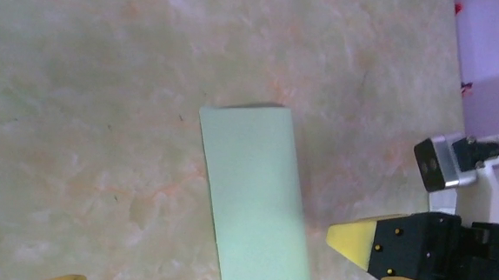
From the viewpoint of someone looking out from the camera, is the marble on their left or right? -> left
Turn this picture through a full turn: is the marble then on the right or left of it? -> left
